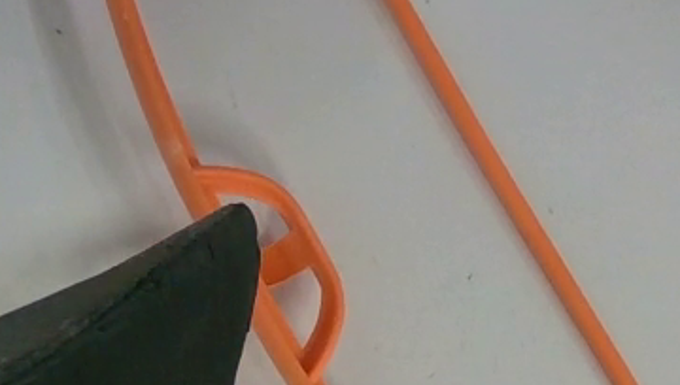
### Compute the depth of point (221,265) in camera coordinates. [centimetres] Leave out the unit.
13.7

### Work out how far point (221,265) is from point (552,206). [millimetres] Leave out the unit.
157

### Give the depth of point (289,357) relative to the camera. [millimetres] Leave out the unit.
217

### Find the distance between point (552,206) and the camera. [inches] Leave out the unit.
10.5

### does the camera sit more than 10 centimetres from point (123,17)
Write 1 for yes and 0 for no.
1

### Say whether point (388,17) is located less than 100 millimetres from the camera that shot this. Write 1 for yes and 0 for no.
0

